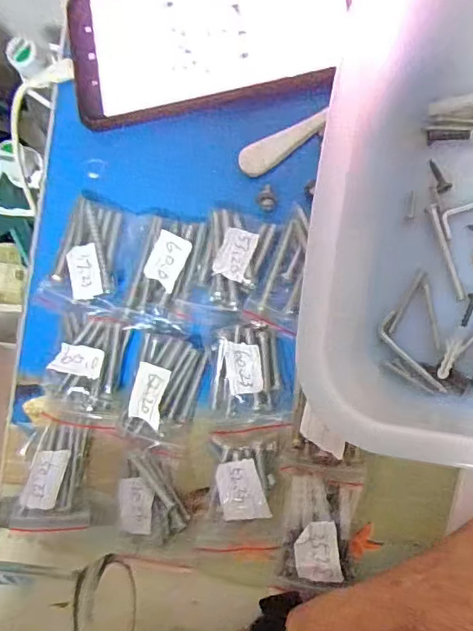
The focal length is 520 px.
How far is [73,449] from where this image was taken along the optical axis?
300 millimetres

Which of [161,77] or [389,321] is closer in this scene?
[389,321]

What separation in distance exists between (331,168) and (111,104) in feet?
0.505

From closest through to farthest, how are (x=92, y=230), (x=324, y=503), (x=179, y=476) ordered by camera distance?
(x=324, y=503), (x=179, y=476), (x=92, y=230)

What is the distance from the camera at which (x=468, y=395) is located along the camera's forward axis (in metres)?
0.257

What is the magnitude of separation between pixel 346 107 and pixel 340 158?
0.072 feet

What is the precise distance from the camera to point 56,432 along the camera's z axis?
0.990 ft

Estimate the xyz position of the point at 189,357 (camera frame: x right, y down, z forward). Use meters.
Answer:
(-0.025, 0.025, 0.294)

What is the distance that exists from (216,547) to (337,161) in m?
0.201

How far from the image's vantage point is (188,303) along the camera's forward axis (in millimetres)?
300

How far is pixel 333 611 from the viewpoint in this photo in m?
0.218

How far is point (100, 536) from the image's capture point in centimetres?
29.4

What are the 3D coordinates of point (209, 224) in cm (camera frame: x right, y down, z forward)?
(-1.3, -4.7, 30.2)

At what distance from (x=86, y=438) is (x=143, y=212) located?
0.132 metres

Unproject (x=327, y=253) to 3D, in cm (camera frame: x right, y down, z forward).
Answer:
(3.8, -2.5, 22.1)

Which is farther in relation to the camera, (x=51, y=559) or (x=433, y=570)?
(x=51, y=559)

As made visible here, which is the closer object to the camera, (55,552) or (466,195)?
(466,195)

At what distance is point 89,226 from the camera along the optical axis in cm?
31.9

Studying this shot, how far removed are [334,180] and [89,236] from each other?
0.152 meters

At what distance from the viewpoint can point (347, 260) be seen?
26.9 centimetres

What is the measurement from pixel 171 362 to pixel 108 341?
0.038 m

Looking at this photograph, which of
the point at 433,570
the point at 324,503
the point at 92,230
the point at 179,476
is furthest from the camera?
the point at 92,230

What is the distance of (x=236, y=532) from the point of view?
268 mm
